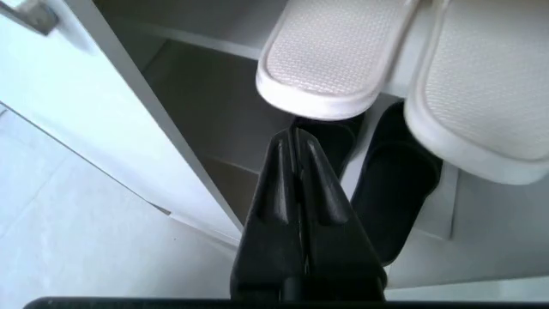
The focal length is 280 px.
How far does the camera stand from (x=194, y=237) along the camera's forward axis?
2.304ft

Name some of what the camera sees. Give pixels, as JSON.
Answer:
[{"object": "black slippers", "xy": [395, 189]}, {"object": "white slippers", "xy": [330, 56]}]
